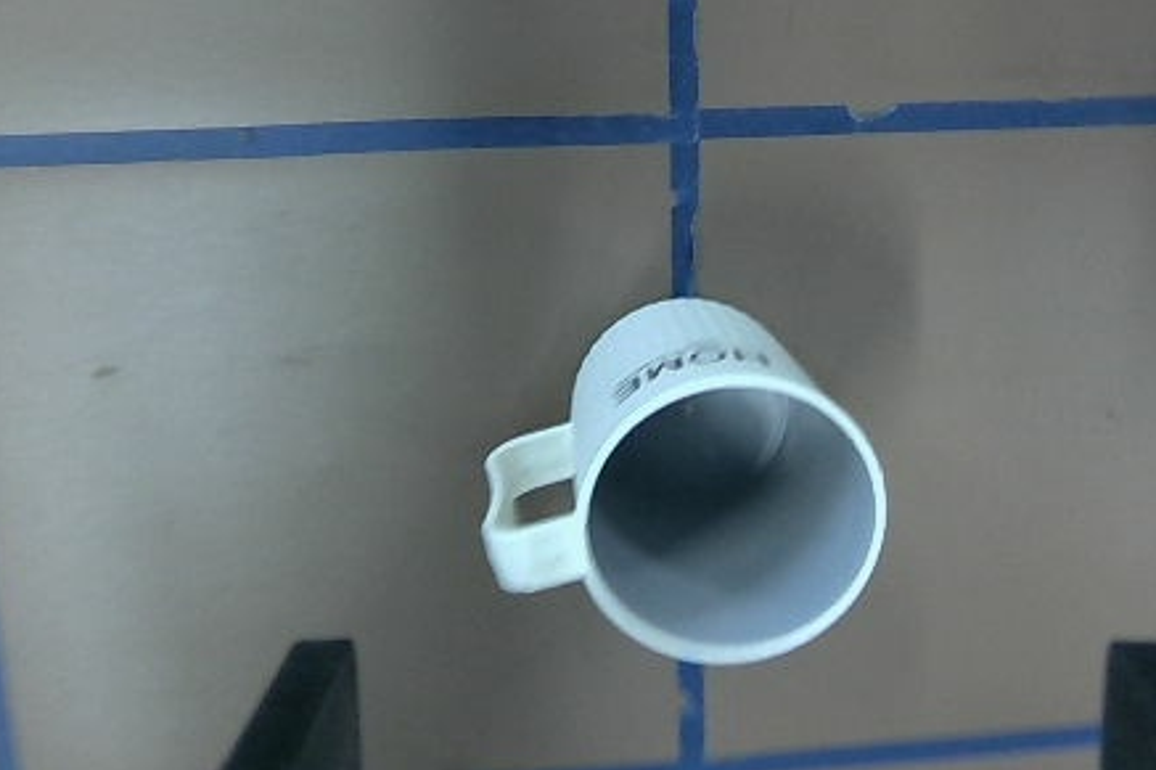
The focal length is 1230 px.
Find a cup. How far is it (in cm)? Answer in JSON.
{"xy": [704, 572], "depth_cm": 37.3}
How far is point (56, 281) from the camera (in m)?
0.39
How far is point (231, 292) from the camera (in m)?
0.40
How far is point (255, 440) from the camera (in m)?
0.41
